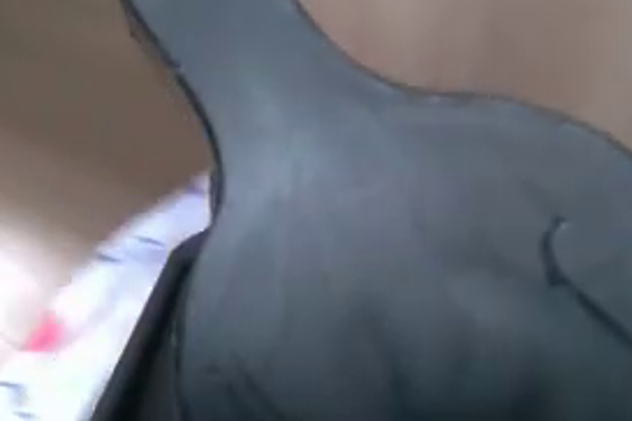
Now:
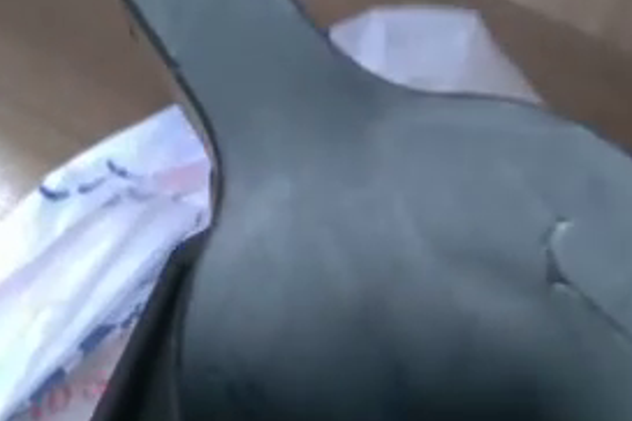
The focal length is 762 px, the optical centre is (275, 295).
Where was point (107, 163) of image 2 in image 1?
[146, 237]
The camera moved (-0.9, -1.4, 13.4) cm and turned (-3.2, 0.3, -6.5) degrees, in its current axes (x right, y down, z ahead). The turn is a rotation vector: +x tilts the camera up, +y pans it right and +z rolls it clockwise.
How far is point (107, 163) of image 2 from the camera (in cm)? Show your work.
Match in image 1: (146, 237)
Lens distortion: small
Without the rotation = (146, 237) rotated by (3.2, -0.3, 6.5) degrees = (151, 179)
Parallax in x = 151 - 107 = 44 px
Pixels from centre = 151 - 275 = -124 px
Depth = (focal length * move right - pixels from centre * move ahead) / parallax = (762 * (-0.9) - (-124) * 13.4) / 44 = (-685.8 - (-1661.6)) / 44 = 975.8 / 44 = 22.2 cm
